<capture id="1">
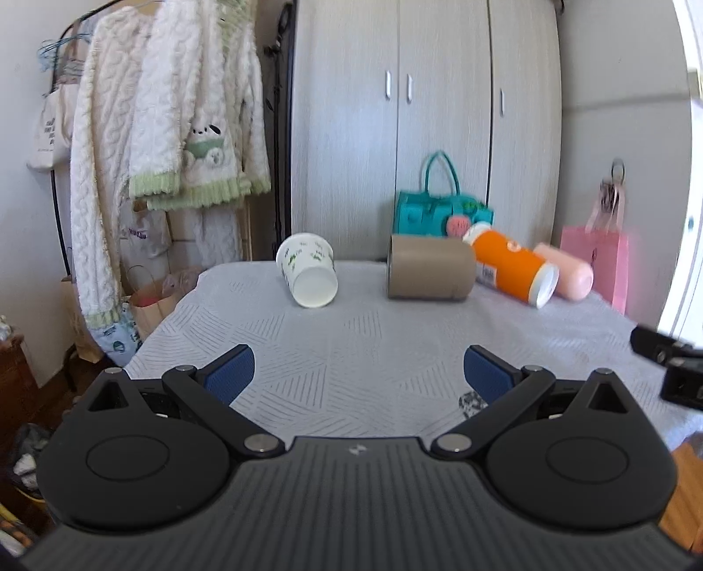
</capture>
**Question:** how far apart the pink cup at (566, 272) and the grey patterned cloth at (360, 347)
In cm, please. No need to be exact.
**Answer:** 32

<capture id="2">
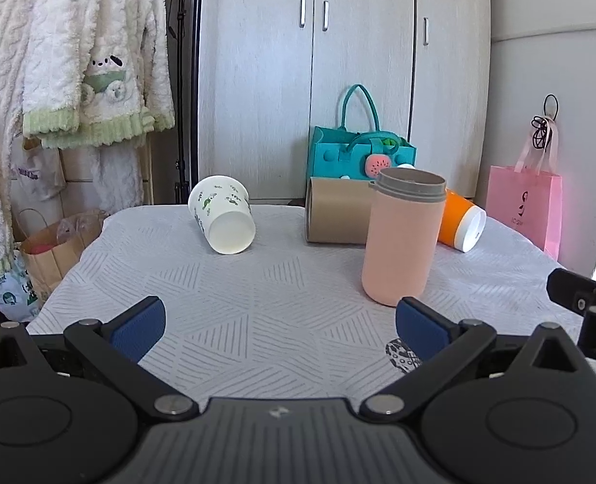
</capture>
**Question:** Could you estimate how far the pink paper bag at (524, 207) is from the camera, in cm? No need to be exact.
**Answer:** 94

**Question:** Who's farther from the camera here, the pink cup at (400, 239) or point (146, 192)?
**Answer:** point (146, 192)

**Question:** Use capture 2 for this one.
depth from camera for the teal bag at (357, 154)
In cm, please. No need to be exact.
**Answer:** 92

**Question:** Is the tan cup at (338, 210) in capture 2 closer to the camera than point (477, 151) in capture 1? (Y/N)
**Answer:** Y

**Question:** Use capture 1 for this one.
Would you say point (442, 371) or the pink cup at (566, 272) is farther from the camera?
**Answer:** pink cup at (566, 272)

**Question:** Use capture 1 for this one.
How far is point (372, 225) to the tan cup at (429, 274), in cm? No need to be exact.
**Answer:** 75

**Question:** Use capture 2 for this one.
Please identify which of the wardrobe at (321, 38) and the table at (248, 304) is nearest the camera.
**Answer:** table

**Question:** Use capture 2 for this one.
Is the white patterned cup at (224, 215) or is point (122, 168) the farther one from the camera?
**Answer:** point (122, 168)

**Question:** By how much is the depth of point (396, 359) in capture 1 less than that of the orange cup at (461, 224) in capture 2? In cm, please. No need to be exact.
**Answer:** 13

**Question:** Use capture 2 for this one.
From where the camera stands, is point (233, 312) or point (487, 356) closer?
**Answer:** point (487, 356)

